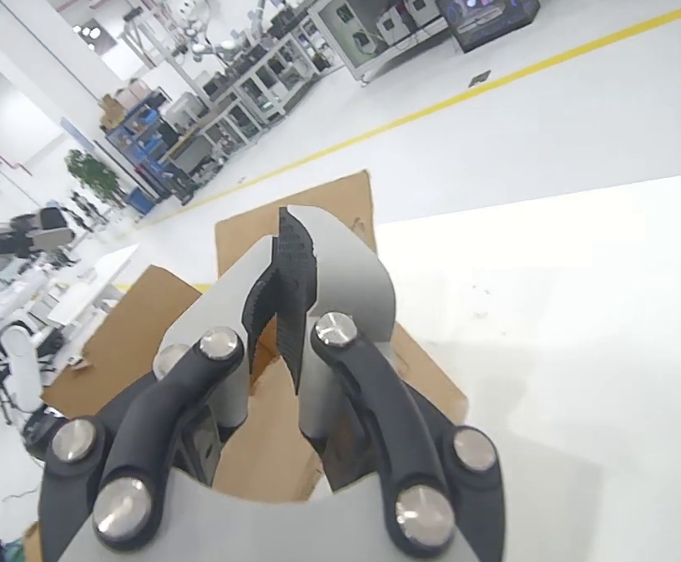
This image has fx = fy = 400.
From the camera's point of view, is the spot at <546, 208> or the spot at <439, 454> farther away? -> The spot at <546, 208>.
What depth does the camera see the spot at <516, 49> at? -> 2.23 m.
Tell me the distance between the camera and the spot at <179, 144>. -> 4.38 m.
Compare the depth of the spot at <208, 215> and the spot at <98, 300>. Which is farther? -> The spot at <208, 215>.
Distance between the spot at <516, 49> and the spot at <179, 144> please -> 3.64 m.
Say the depth of the spot at <345, 279>. -> 0.10 m.
